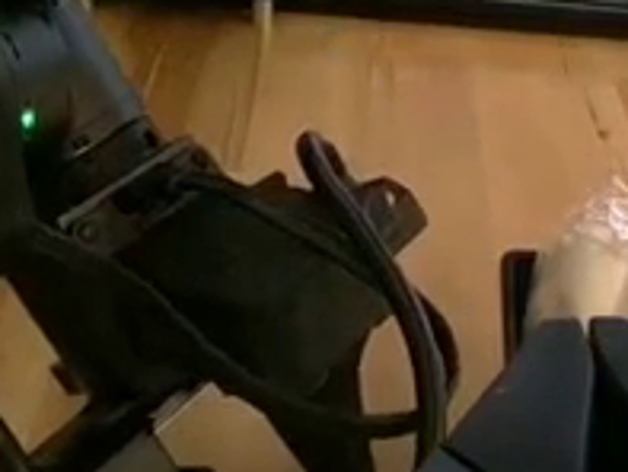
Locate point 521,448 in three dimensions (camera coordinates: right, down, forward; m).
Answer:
(0.015, 0.015, 0.074)

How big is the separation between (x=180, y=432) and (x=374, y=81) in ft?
0.889

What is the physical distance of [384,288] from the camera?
0.259 metres

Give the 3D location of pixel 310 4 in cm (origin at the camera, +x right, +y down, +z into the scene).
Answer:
(0.0, -14.7, 66.2)

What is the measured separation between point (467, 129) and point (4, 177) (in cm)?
38.0

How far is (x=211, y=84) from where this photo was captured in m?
0.587

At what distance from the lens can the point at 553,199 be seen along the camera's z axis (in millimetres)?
517

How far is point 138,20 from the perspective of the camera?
2.099 feet

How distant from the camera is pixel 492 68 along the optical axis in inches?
24.43

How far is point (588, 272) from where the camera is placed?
350mm

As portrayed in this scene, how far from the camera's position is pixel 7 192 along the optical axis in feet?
0.715

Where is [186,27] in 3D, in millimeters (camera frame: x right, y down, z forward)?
(-73, -125, 637)

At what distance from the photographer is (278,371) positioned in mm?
252

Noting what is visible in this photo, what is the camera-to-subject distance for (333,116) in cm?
57.1
